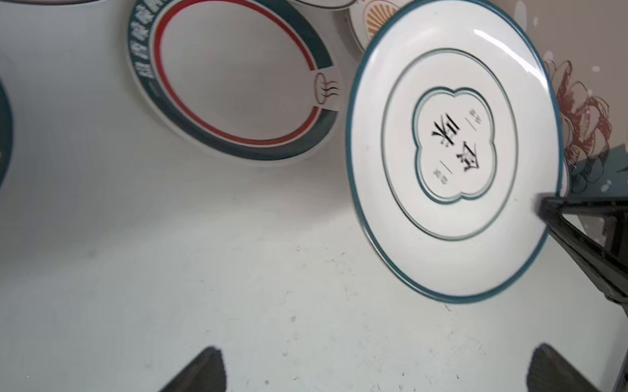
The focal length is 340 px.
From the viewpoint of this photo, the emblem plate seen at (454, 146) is 0.205 m away.
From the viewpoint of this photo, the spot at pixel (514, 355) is 0.366 m away.
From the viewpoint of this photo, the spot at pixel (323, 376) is 0.272 m away.
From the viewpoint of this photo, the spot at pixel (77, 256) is 0.233 m away.
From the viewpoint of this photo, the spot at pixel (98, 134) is 0.256 m away.
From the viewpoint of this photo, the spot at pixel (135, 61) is 0.264 m away.
